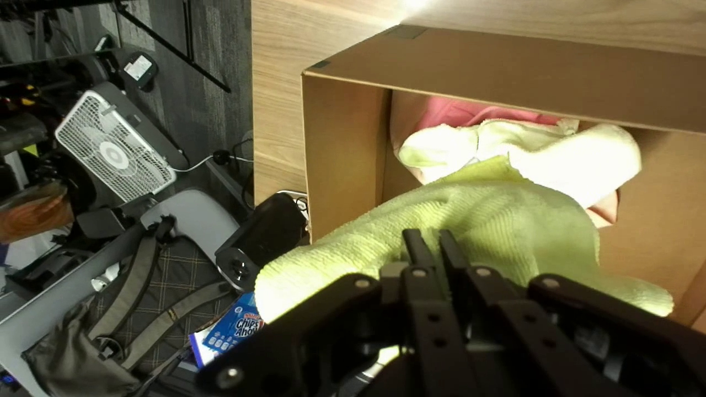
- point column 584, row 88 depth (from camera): 0.33 m
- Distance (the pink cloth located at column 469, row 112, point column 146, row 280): 1.21 m
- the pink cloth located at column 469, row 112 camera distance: 0.53 m
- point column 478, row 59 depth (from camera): 0.40 m
